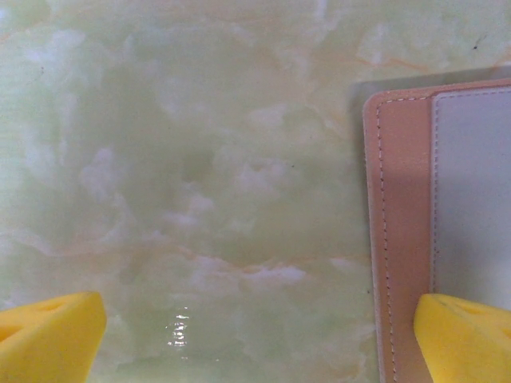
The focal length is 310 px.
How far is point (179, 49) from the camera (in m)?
0.096
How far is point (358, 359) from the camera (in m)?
0.098
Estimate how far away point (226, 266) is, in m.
0.098
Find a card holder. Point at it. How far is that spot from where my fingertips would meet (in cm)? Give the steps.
Where the fingertips would meet: pixel (259, 289), depth ≈ 9.5 cm
Card holder: pixel (439, 140), depth ≈ 9.2 cm
Forward = object depth − fingertip depth = 9.2 − 9.5 = -0.3 cm
Right of the fingertips ≈ 5.3 cm
Down from the fingertips ≈ -4.5 cm
Total distance = √(forward² + right² + down²) = √((-0.3)² + 5.3² + (-4.5)²) = 7.0 cm
